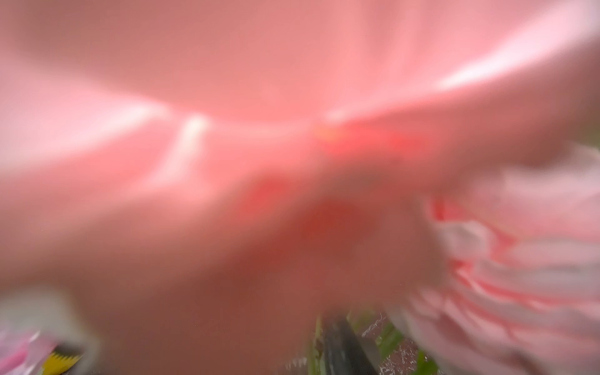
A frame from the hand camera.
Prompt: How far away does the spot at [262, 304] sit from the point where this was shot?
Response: It's 7.5 centimetres away.

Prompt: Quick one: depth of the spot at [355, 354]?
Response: 6.2 centimetres or so.

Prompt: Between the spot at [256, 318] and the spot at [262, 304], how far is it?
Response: I get 0.7 centimetres.

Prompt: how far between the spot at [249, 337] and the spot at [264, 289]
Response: Approximately 1.4 centimetres.

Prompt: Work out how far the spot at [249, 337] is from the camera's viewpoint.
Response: I'd say 6.9 centimetres.

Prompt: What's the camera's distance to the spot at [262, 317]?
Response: The spot at [262, 317] sits about 7.8 centimetres away.

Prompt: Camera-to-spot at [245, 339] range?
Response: I'd say 6.8 centimetres.

